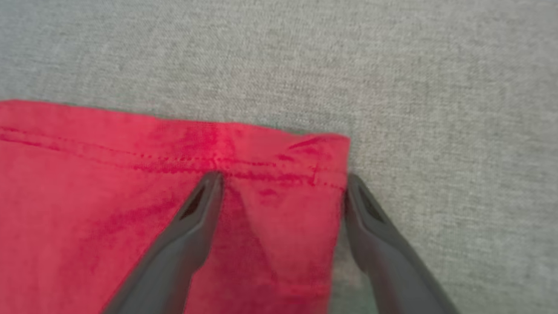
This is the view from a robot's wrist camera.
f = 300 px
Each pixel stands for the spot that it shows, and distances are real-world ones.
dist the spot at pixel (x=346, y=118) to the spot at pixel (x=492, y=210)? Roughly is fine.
about 66 mm
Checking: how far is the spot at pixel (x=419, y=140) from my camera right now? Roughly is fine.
about 121 mm
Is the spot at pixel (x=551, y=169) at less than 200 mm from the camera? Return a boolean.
true
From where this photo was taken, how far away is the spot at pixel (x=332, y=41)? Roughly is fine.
about 132 mm
